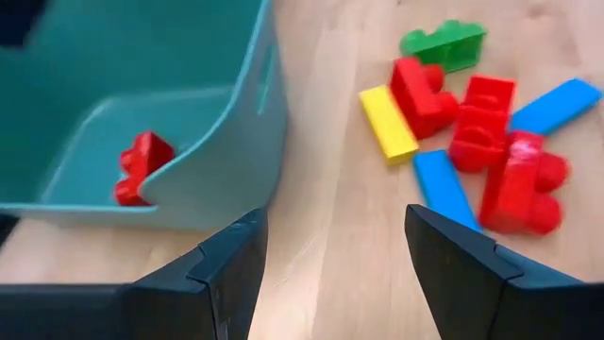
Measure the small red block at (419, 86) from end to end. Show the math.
Actual span ≈ 6.6 cm
Edges: (405, 58), (441, 129)
Span in pixels = √((441 − 405)² + (129 − 58)²) = 80 px
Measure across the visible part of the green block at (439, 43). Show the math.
Actual span ≈ 6.7 cm
Edges: (403, 38), (480, 50)
Span in pixels = √((480 − 403)² + (50 − 38)²) = 78 px
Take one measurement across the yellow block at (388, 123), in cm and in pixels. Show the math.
Actual span ≈ 2.6 cm
Edges: (374, 130), (403, 117)
Span in pixels = √((403 − 374)² + (130 − 117)²) = 32 px
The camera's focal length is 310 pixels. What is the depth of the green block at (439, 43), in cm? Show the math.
Distance from the camera = focal length × actual span ÷ span in pixels = 310 × 6.7 ÷ 78 = 26.6 cm
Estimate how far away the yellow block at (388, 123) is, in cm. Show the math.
Distance from the camera = focal length × actual span ÷ span in pixels = 310 × 2.6 ÷ 32 = 25.2 cm
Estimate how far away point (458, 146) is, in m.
0.205
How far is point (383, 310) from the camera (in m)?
0.194
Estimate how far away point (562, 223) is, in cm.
19.7
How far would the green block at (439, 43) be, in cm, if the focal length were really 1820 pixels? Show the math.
Distance from the camera = focal length × actual span ÷ span in pixels = 1820 × 6.7 ÷ 78 = 156.3 cm
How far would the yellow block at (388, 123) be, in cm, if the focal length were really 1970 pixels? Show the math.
Distance from the camera = focal length × actual span ÷ span in pixels = 1970 × 2.6 ÷ 32 = 160.1 cm
